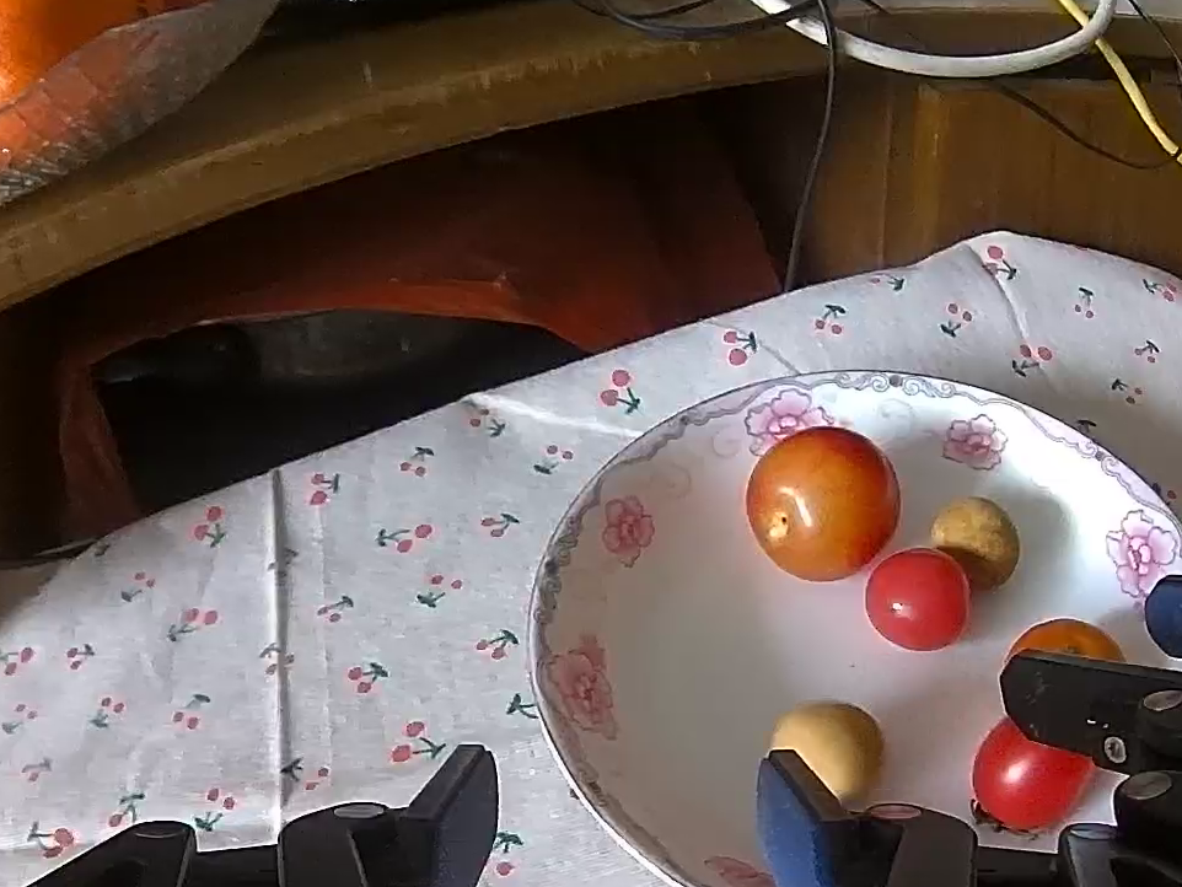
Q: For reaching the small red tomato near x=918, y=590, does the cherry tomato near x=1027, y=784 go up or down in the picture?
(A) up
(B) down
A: A
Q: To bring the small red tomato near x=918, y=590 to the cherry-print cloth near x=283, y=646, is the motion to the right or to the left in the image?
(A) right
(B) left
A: B
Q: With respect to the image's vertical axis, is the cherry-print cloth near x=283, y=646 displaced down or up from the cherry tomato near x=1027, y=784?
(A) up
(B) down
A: A
